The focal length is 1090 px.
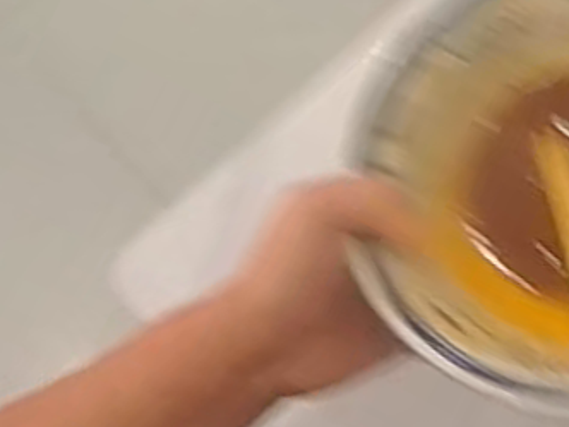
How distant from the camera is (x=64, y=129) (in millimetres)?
1917

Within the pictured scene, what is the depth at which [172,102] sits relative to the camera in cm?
200.3

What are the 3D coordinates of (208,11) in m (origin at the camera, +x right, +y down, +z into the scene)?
(-0.129, -0.360, 1.986)

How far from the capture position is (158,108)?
1.985 metres

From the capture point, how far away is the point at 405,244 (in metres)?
0.437

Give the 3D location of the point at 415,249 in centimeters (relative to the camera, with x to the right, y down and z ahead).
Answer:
(5.3, 1.5, 43.8)

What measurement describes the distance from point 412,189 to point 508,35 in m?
0.083

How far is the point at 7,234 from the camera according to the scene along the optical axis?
1.856m

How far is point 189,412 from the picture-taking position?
0.422 m

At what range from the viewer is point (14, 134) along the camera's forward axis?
6.129 feet

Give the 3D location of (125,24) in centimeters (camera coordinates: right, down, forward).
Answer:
(-26.5, -32.6, 195.3)

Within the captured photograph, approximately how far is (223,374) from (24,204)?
1509mm

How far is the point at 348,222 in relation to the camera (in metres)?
0.426

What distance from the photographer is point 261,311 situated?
1.382 feet
